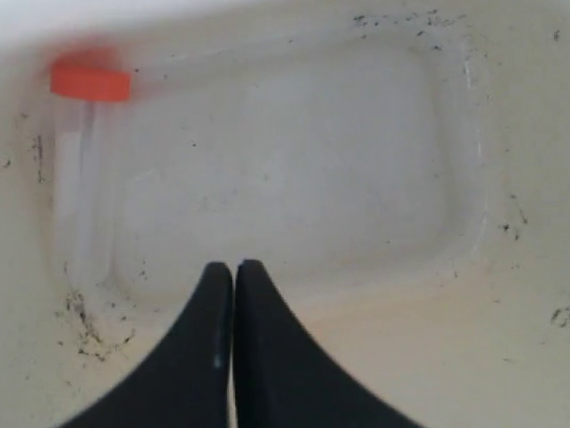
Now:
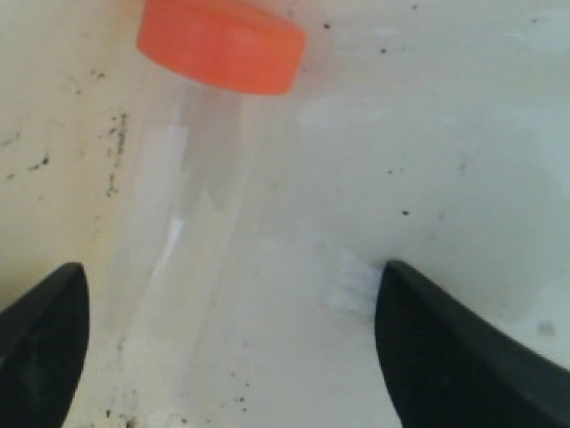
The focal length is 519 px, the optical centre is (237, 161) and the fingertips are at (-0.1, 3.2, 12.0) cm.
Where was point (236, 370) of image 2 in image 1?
[136, 255]
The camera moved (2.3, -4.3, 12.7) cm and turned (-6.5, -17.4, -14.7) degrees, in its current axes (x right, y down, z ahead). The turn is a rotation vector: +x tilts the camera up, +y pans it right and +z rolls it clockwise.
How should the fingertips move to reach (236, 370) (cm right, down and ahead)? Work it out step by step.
Match in image 1: (136, 255)
Lens distortion: small
With the camera's turn undone = (136, 255) rotated by (6.5, 17.4, 14.7) degrees = (281, 186)
Shift in y = 186 - 370 = -184 px
Pixels from centre = 186 - 161 = 25 px
Depth = (focal length × move down - pixels from centre × move ahead) / shift = (519 × (-4.3) - 25 × 12.7) / (-184) = (-2231.7 - 317.5) / (-184) = -2549.2 / (-184) = 13.9 cm
Right of the camera = (x - centre x) × depth / focal length = (236 - 237) × 13.9 / 519 = 0.0 cm
Down from the camera = (y - centre y) × depth / focal length = (370 - 161) × 13.9 / 519 = 5.6 cm
Offset = (right, down, depth) - fingertips = (0.0, 5.6, 13.9) - (-0.1, 3.2, 12.0) = (0.1, 2.4, 1.9) cm
If I closed now, would that point be between the fingertips? no
